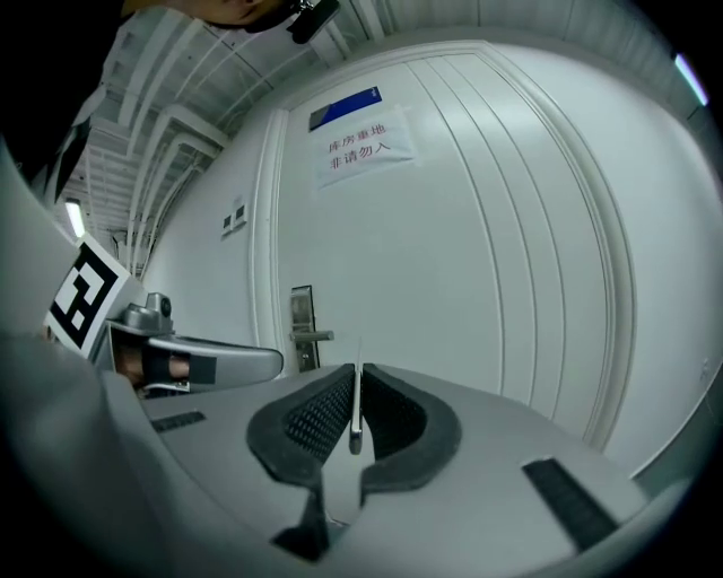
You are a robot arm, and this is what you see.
Determine whether the white door located at column 475, row 227 is positioned at a distance of less than 600 millimeters from the camera.
A: No
B: Yes
B
is the camera less than 200 millimeters away from the spot at column 401, row 139
A: No
B: Yes
A
Determine whether the spot at column 384, row 309 is located at a distance greater than 300 millimeters from the camera.
A: No
B: Yes
B
Measure how far the white door located at column 475, row 227 and the spot at column 268, row 280 are from each other.
A: 580 millimeters
B: 277 millimeters
C: 401 millimeters
A
depth from camera for the spot at column 380, row 382
A: 86 millimeters
B: 160 millimeters
A
If I'm looking through this camera, how far away is the spot at column 268, row 280?
A: 502 millimeters
B: 1150 millimeters
C: 760 millimeters
D: 1742 millimeters
A
Give me the depth of the spot at column 221, row 198.
A: 712 millimeters
B: 1799 millimeters
C: 1132 millimeters
D: 448 millimeters
A
